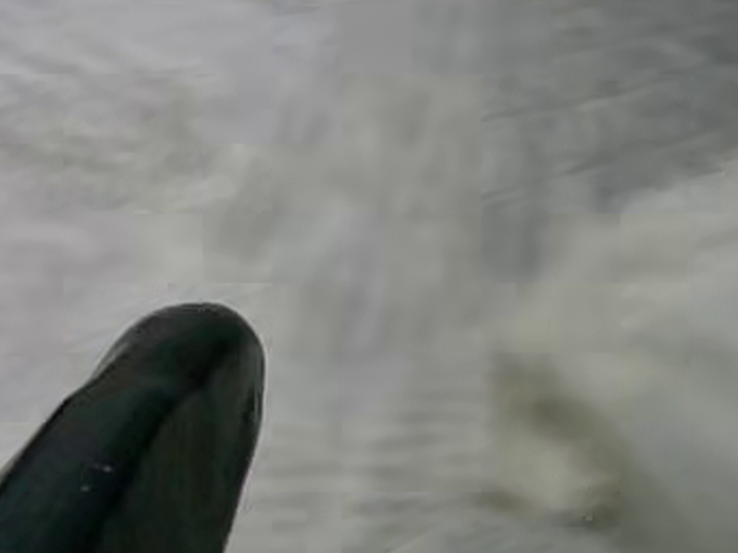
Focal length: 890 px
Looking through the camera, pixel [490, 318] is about 47.8 cm away.
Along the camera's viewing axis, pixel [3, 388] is 42.9 cm out.
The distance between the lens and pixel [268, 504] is 36.7 cm.
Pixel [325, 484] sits 37.6 cm from the camera.
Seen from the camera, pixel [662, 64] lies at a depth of 82.1 cm.
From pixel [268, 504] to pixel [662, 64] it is 62.9 cm.
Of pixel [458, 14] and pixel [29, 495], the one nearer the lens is pixel [29, 495].
